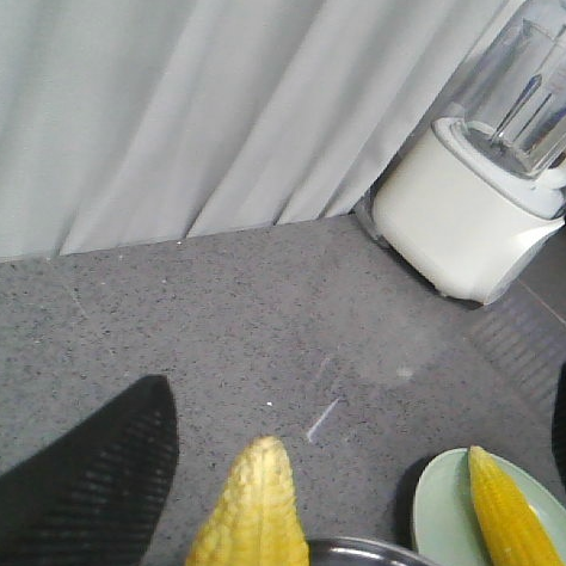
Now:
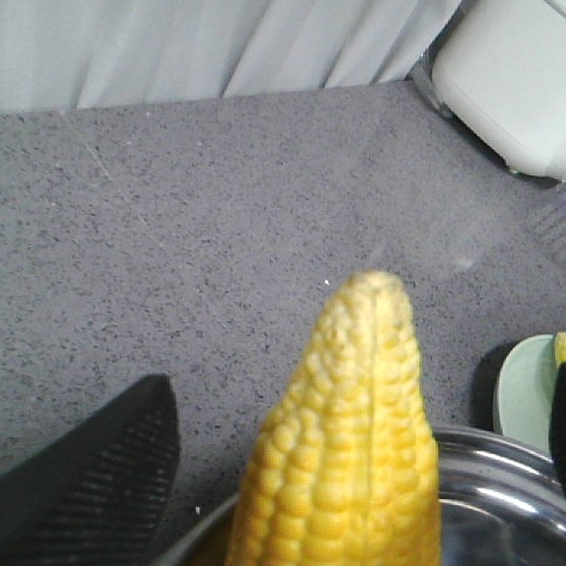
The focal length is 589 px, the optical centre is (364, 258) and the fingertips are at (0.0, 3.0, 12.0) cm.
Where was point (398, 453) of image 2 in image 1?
[277, 551]
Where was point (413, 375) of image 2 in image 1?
[289, 502]
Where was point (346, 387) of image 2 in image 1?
[245, 511]
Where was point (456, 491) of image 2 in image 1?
out of view
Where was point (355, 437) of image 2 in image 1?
[250, 542]
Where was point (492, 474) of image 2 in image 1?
out of view
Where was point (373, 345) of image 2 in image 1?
[262, 484]
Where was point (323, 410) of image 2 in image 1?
[231, 525]
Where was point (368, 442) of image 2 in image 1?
[258, 545]
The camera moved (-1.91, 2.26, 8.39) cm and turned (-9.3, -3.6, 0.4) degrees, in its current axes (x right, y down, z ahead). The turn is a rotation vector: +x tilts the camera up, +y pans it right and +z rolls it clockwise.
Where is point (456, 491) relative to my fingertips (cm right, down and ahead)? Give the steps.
Match in image 1: out of view, so can't triangulate
Estimated depth: about 19.8 cm
Right of the camera = (x - centre x) * depth / focal length = (456 - 364) * 19.8 / 589 = 3.1 cm
Down from the camera = (y - centre y) * depth / focal length = (491 - 258) * 19.8 / 589 = 7.8 cm
From the fingertips = (right, down, depth) - fingertips = (3.1, 7.8, 19.8) - (0.0, 3.0, 12.0) = (3.1, 4.8, 7.8) cm
Would the fingertips close on that exact spot? no
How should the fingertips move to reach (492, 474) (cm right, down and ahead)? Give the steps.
Match in image 1: out of view, so can't triangulate
Estimated depth: about 20.3 cm
Right of the camera = (x - centre x) * depth / focal length = (492 - 364) * 20.3 / 589 = 4.4 cm
Down from the camera = (y - centre y) * depth / focal length = (474 - 258) * 20.3 / 589 = 7.4 cm
From the fingertips = (right, down, depth) - fingertips = (4.4, 7.4, 20.3) - (0.0, 3.0, 12.0) = (4.4, 4.4, 8.3) cm
Would the fingertips close on that exact spot? no
